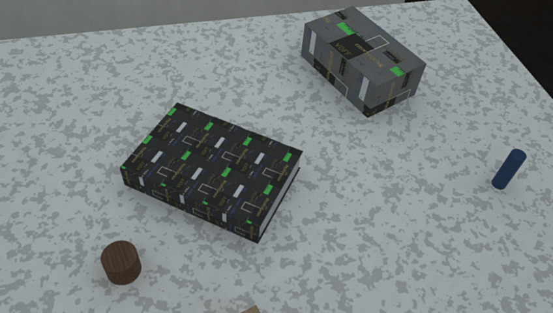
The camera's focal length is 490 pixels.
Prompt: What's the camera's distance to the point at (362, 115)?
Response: 66.6 centimetres.

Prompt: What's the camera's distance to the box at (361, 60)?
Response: 64.8 centimetres.

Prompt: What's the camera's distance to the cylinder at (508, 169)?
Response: 57.0 centimetres.

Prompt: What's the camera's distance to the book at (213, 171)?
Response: 54.8 centimetres.

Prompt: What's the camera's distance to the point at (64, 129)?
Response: 61.6 centimetres.

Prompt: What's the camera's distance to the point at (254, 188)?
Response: 53.6 centimetres.

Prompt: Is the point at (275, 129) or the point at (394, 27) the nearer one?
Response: The point at (275, 129).

